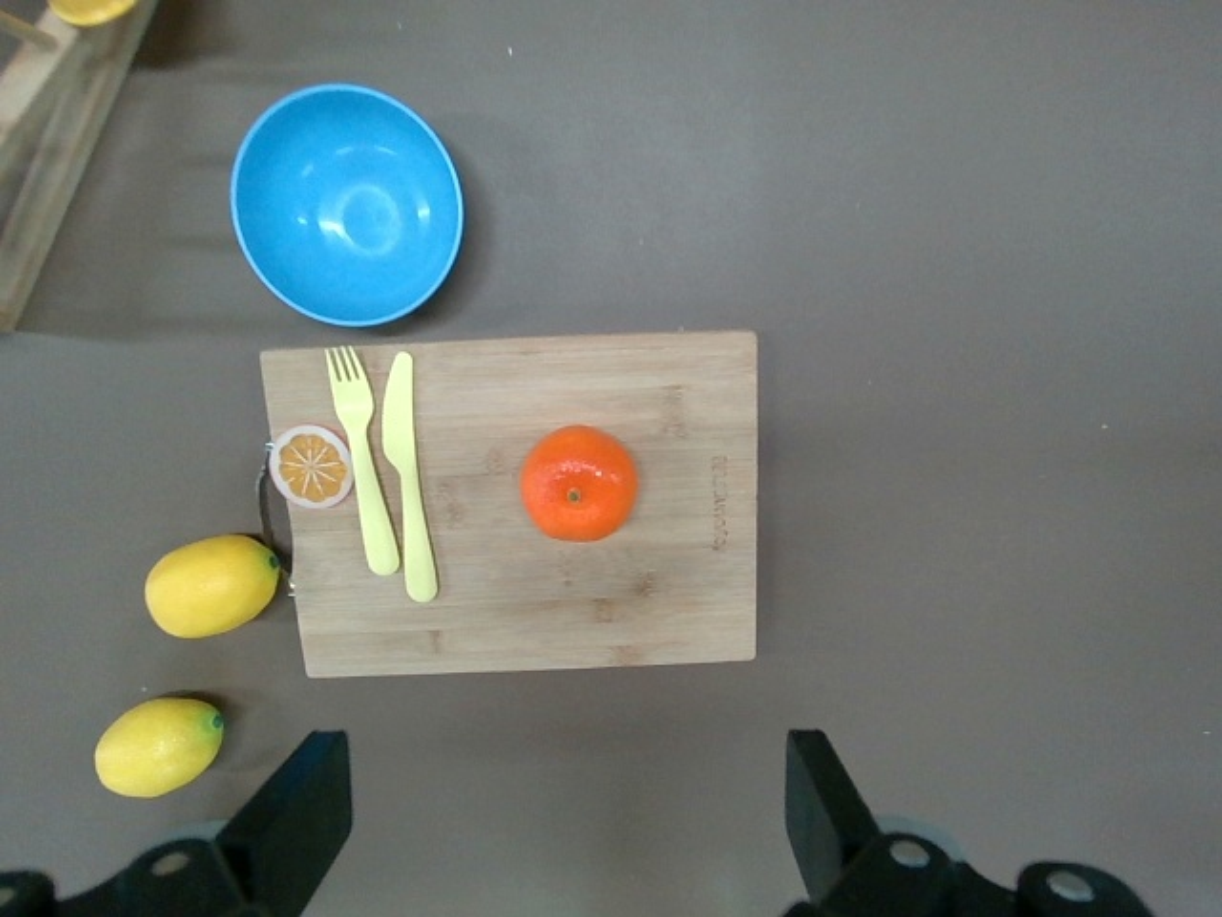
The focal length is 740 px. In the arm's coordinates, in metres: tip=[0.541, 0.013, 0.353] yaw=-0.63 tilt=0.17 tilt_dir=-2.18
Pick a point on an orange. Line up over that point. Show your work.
Orange: pixel (579, 472)
Going straight down, the gripper lands at: (598, 441)
Offset right in the picture ≈ -0.011 m
Offset up in the picture ≈ -0.014 m
Picture right, in the arm's axes = (cos(yaw), sin(yaw)) = (cos(-0.63), sin(-0.63)) = (0.808, -0.589)
Picture up, in the arm's axes = (-sin(yaw), cos(yaw)) = (0.589, 0.808)
Move = offset right · picture right + offset up · picture up = -0.011 · (0.808, -0.589) + (-0.014) · (0.589, 0.808) = (-0.017, -0.005) m
New position = tip + move = (0.541, 0.013) + (-0.017, -0.005) = (0.524, 0.008) m
Length of the move = √((-0.017)² + (-0.005)²) = 0.018 m
Lined up already (within 0.02 m)? 0.018 < 0.02, so yes
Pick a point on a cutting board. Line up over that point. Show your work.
Cutting board: pixel (659, 593)
Going straight down, the gripper lands at: (598, 441)
Offset right in the picture ≈ 0.039 m
Offset up in the picture ≈ -0.119 m
Picture right, in the arm's axes = (cos(yaw), sin(yaw)) = (cos(-0.63), sin(-0.63)) = (0.808, -0.589)
Picture up, in the arm's axes = (-sin(yaw), cos(yaw)) = (0.589, 0.808)
Move = offset right · picture right + offset up · picture up = 0.039 · (0.808, -0.589) + (-0.119) · (0.589, 0.808) = (-0.039, -0.119) m
New position = tip + move = (0.541, 0.013) + (-0.039, -0.119) = (0.502, -0.106) m
Length of the move = √((-0.039)² + (-0.119)²) = 0.125 m
Lined up already (within 0.02 m)? 0.125 ≥ 0.02, so no
